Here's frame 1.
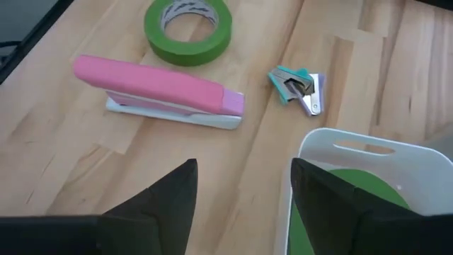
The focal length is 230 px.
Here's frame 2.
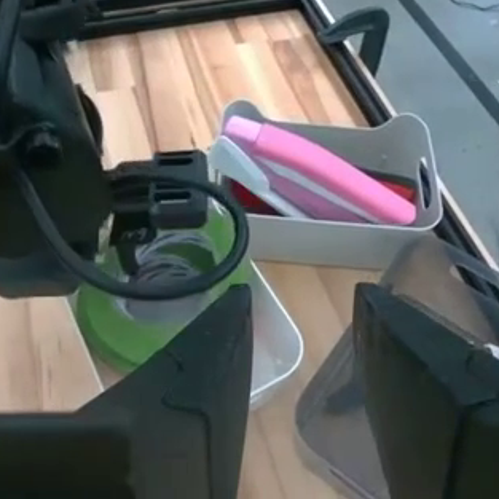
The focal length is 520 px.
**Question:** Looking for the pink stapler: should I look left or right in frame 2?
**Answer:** Right

